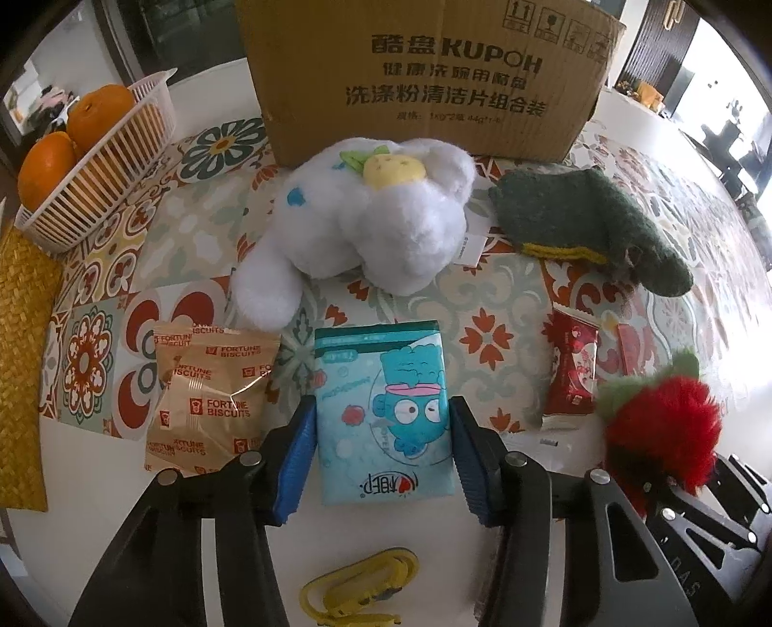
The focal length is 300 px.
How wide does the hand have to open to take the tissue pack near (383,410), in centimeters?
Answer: Around 4.9 cm.
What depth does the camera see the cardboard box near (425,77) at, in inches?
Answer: Around 4.8 in.
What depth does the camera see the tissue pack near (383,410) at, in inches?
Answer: Around 4.1 in.
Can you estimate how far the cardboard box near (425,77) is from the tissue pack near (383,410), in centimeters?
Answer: Around 17.4 cm.
